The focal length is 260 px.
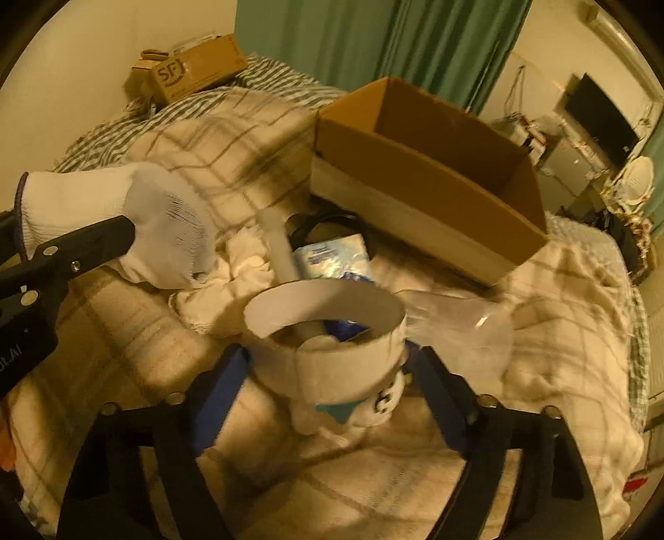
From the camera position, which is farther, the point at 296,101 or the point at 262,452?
the point at 296,101

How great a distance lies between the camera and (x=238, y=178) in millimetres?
244

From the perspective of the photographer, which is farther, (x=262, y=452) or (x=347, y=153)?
(x=347, y=153)

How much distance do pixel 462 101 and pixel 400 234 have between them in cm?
216.1

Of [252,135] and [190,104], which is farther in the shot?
[190,104]

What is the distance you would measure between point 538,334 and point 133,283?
30.3cm

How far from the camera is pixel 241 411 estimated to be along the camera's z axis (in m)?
0.11

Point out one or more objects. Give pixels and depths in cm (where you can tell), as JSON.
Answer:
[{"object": "blue-and-white pack", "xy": [332, 256], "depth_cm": 18.2}, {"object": "clear plastic cup", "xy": [461, 327]}, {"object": "white plush toy", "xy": [353, 408], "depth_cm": 10.8}, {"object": "white tape roll", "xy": [327, 332]}]

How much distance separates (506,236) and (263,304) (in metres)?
0.19

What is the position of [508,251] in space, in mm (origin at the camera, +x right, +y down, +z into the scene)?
(152, -23, 182)

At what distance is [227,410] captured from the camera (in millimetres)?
84

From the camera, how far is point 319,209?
25.9 cm

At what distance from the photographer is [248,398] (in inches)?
4.46

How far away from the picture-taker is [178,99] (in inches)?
12.49

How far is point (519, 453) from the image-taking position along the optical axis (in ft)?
0.29

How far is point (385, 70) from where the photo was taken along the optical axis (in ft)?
5.12

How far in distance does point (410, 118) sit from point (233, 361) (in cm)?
35.0

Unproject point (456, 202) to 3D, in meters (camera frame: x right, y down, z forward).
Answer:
(0.095, -0.059, 0.174)
